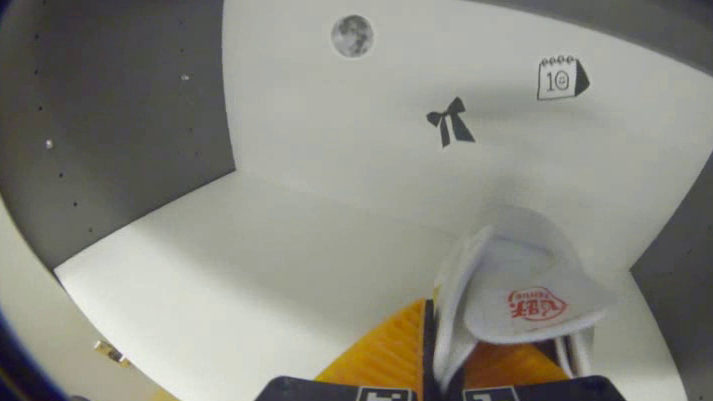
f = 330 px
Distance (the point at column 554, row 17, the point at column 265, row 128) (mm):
299
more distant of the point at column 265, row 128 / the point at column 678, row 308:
point at column 265, row 128
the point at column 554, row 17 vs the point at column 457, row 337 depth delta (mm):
51
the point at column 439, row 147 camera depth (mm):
262
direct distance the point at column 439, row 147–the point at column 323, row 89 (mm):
121
